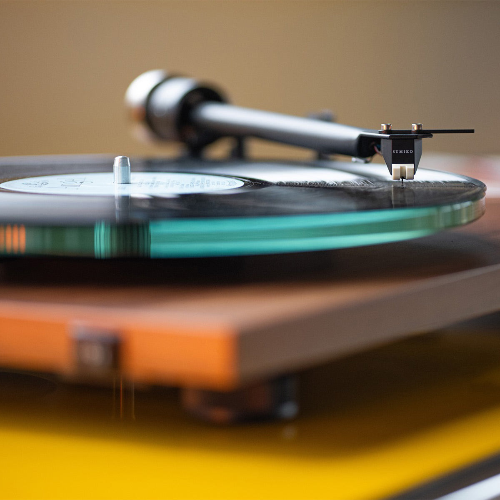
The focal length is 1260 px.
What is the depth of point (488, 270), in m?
0.567
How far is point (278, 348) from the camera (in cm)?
48.5
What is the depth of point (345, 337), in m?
0.507
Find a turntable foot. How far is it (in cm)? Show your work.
Location: (245, 402)
Endpoints: (184, 407), (296, 398)
Size in pixels = sqrt((296 - 184)**2 + (407 - 398)**2) = 112 px
Real size ~ 5.0 cm
Distance from the camera = focal length * real size / size in pixels = 1260 * 5.0 / 112 = 56.2 cm
